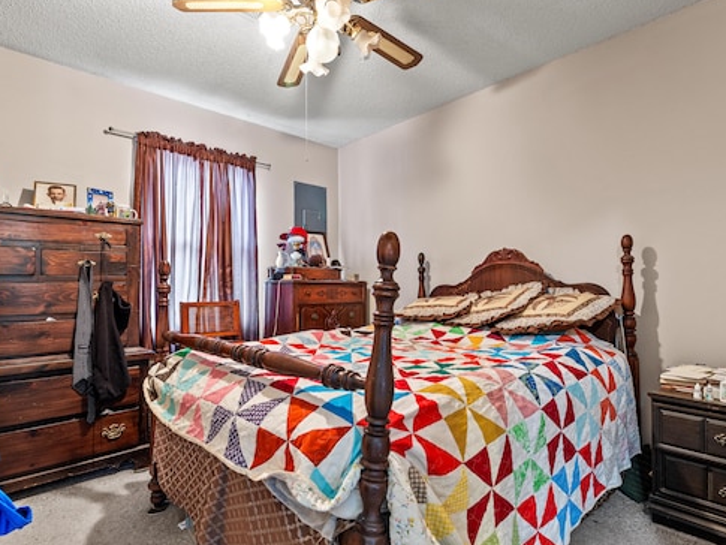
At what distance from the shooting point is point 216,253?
12.0ft

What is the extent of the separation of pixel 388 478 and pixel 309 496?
0.67 ft

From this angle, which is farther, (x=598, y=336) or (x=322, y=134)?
(x=322, y=134)

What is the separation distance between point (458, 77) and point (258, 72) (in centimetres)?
148

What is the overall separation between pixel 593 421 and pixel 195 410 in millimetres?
1725

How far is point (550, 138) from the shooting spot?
309 centimetres

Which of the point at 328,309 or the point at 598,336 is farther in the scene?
the point at 328,309

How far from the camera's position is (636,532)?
80.4 inches

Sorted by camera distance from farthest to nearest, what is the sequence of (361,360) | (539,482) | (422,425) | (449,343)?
(449,343), (361,360), (539,482), (422,425)

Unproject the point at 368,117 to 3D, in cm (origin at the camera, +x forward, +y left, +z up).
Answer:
(393, -5, 141)

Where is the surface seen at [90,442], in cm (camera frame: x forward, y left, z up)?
(247, 161, -101)

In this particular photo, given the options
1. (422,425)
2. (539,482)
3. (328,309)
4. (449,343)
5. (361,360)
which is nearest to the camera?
(422,425)

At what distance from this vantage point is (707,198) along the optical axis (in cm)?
245

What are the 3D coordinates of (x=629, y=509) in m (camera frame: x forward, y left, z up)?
(2.25, -1.37, -1.22)

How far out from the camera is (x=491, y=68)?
10.3 ft

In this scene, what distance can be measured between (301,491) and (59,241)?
2338mm

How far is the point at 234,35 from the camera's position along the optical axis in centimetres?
263

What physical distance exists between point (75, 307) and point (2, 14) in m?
1.73

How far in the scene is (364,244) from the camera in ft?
14.7

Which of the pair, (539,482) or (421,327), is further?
(421,327)

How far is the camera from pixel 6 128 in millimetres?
2737

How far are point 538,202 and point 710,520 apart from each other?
2014mm

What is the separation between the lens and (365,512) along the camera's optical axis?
106 centimetres
